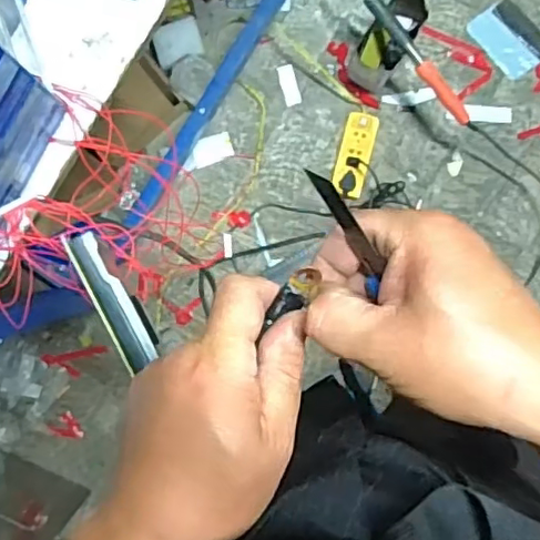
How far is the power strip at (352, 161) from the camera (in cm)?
133.9
